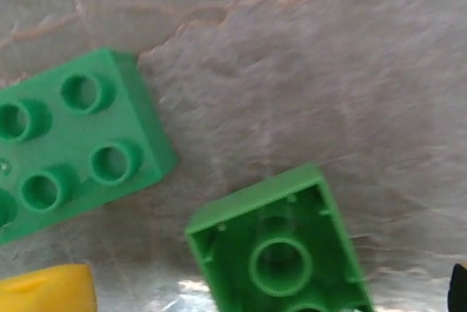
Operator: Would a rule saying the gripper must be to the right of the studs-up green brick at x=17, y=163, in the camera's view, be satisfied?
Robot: yes
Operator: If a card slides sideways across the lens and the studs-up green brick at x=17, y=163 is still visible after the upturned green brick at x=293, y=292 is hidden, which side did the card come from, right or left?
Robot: right
